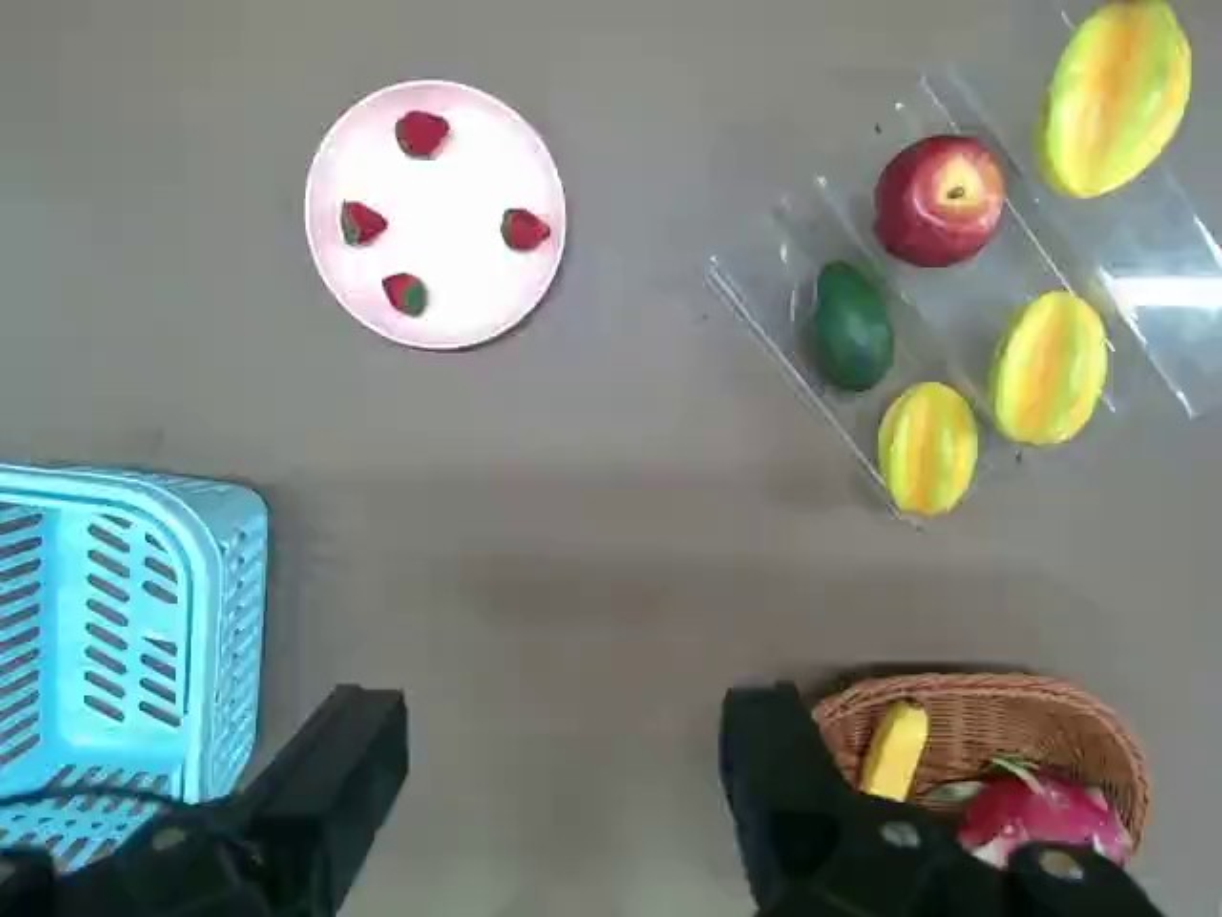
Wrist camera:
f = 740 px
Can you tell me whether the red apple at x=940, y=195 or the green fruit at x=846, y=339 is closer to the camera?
The closer one is the red apple.
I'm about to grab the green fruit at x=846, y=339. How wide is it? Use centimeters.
6.0 cm, roughly.
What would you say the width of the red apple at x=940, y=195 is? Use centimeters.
I'd estimate 7.5 cm.
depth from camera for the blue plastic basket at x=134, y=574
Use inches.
About 24.3 in from the camera.
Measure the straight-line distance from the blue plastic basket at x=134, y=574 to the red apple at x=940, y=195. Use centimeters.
That's roughly 67.7 cm.
